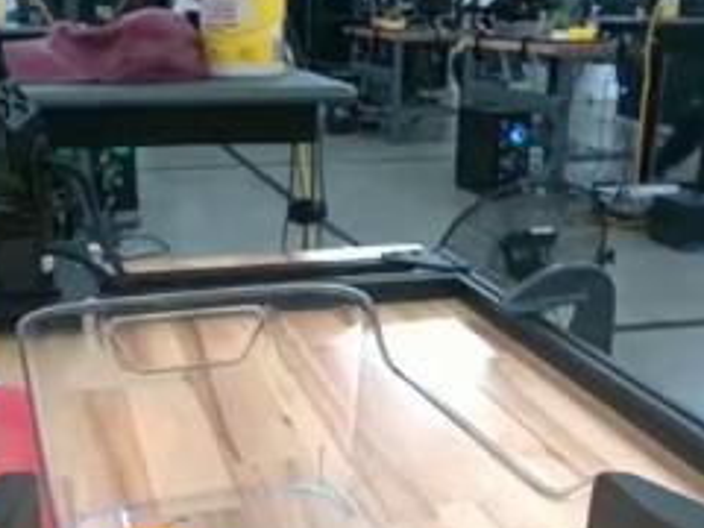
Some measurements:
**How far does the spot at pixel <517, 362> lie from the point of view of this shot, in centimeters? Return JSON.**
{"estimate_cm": 69.0}

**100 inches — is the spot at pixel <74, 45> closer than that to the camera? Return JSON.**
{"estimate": true}

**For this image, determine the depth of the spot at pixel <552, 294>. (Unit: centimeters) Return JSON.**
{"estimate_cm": 74.4}

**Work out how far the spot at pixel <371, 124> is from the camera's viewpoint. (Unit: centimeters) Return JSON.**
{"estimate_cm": 591.0}

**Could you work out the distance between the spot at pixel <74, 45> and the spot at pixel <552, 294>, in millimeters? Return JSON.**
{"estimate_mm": 637}

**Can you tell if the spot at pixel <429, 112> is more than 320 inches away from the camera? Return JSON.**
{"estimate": false}

